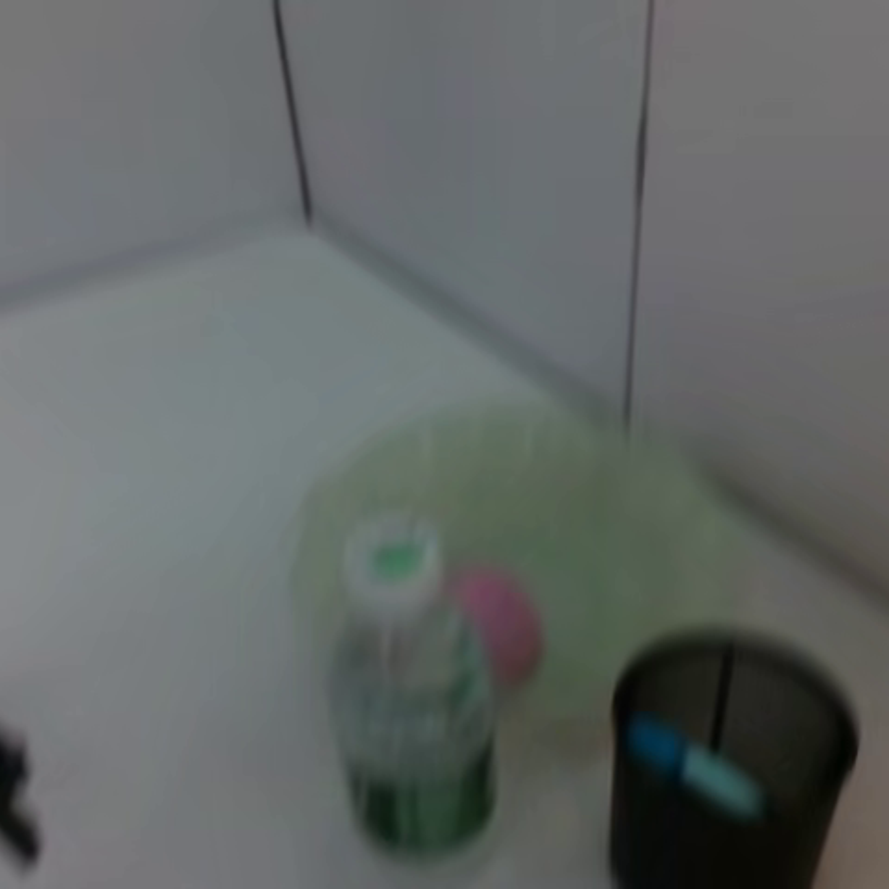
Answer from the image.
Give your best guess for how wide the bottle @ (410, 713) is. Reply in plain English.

A grasp on the bottle @ (410, 713) requires a jaw opening of about 6.3 cm.

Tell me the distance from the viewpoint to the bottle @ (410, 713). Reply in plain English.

The distance from the camera to the bottle @ (410, 713) is 39.5 cm.

